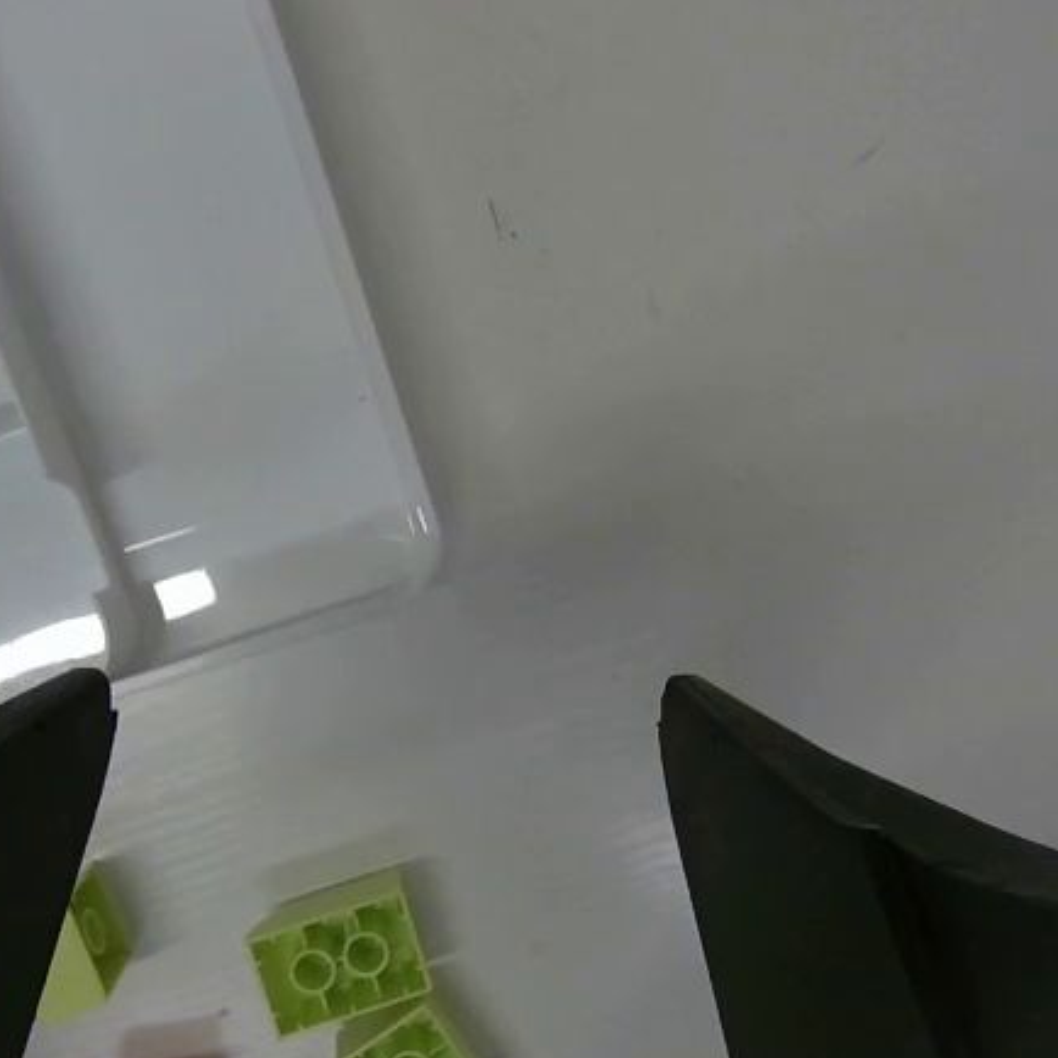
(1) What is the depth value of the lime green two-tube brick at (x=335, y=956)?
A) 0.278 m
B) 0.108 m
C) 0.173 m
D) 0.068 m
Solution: A
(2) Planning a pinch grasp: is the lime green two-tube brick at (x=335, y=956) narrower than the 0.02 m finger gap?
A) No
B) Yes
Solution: A
